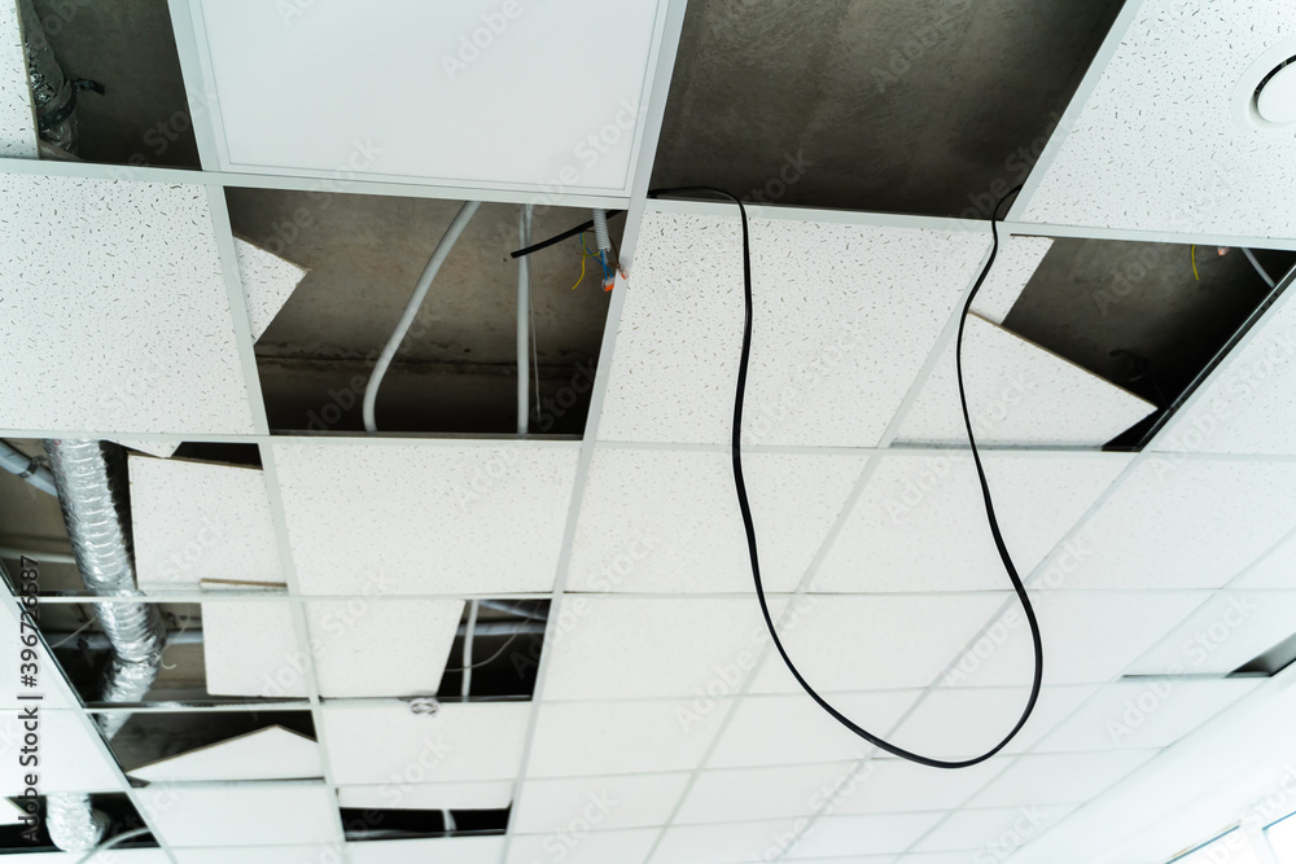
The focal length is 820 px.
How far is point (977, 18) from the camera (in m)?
1.559
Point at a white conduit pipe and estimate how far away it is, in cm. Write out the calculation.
Location: (414, 310)
Edges: (364, 429), (468, 201)
Size in pixels = sqrt((468 - 364)^2 + (429 - 201)^2) = 251 px
Physical size: about 50.8 cm
Distance from the camera = focal length * physical size / size in pixels = 820 * 50.8 / 251 = 166.0 cm
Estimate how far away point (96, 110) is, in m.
1.530
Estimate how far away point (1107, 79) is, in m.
1.504
